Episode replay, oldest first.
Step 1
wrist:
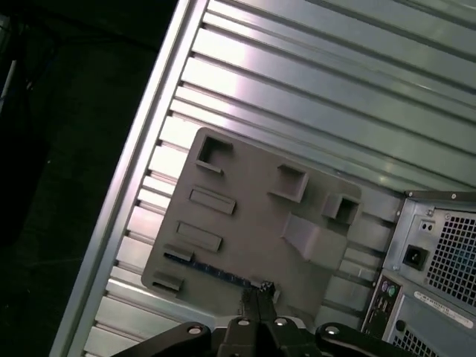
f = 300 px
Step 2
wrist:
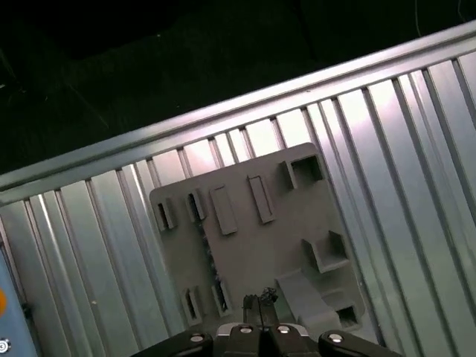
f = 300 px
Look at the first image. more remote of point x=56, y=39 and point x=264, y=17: Point x=56, y=39.
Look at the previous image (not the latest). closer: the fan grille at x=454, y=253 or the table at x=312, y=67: The fan grille.
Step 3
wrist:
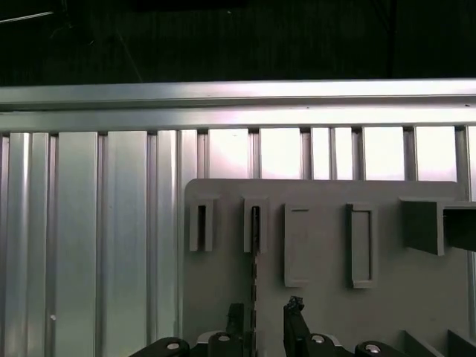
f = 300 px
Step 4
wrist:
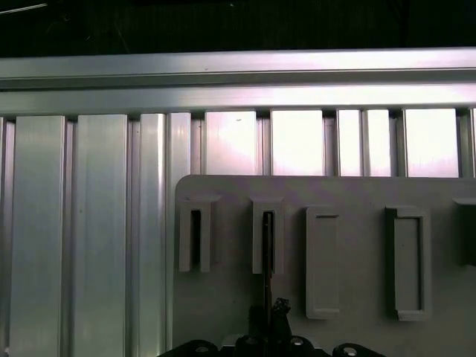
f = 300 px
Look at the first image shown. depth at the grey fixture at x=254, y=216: 359 millimetres.
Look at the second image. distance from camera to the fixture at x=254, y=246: 349 millimetres.
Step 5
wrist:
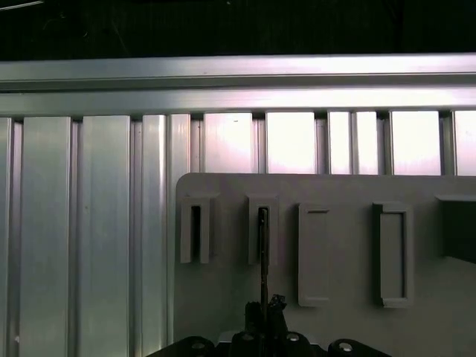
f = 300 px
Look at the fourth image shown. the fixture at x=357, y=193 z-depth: 167 millimetres.
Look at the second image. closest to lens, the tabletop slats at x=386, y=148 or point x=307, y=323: Point x=307, y=323.
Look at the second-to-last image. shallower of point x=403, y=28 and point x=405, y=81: Point x=405, y=81.
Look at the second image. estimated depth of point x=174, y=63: 1133 millimetres.
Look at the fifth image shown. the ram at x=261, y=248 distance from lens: 155 millimetres.
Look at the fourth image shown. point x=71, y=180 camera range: 178 millimetres.
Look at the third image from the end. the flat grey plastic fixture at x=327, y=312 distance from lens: 215 millimetres.
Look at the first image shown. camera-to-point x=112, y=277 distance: 366 millimetres.
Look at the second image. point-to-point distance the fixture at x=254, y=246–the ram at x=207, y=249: 55 millimetres.
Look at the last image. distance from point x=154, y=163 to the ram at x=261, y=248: 87 millimetres.
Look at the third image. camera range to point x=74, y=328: 223 millimetres.
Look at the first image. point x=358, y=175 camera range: 370 millimetres.
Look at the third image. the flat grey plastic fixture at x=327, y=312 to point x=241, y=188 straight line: 111 millimetres.
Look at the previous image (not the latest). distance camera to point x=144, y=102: 178 millimetres.
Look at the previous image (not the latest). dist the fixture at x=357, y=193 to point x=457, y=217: 59 millimetres.
